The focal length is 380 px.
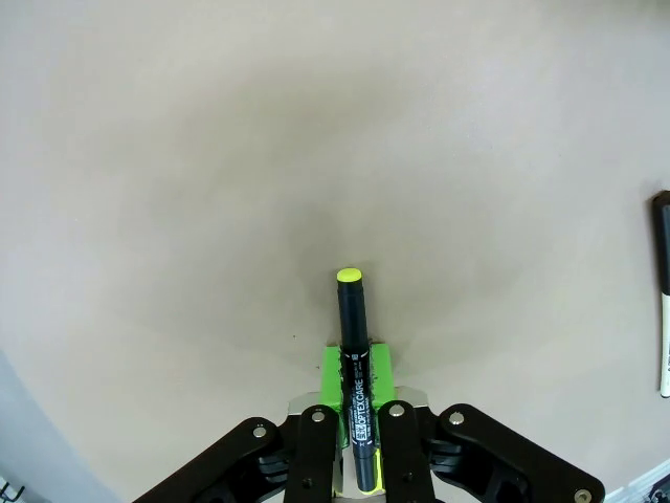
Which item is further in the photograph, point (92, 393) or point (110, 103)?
point (92, 393)

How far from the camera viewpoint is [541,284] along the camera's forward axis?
0.14 metres

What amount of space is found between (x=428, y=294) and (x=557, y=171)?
7.0cm

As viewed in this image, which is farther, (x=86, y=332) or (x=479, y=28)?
(x=86, y=332)

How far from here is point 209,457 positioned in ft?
0.28

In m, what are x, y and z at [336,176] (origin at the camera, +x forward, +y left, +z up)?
(0.131, -0.001, 0.027)

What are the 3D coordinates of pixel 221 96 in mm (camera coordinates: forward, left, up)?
(122, 39, 55)

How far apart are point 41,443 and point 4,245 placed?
17.5 centimetres

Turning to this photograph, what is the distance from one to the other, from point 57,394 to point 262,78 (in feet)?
0.72

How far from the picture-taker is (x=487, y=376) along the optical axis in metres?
0.16

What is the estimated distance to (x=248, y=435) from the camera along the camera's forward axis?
0.315ft

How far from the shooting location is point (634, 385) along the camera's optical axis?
16.0 centimetres

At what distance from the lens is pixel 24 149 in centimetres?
13.0

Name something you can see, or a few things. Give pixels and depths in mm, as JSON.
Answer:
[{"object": "yellow-tipped black pen", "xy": [353, 315], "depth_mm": 139}]

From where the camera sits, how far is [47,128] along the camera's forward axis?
0.13m

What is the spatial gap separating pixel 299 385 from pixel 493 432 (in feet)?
0.31

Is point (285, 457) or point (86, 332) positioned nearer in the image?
point (285, 457)

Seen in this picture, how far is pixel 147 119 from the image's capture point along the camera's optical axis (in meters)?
0.12
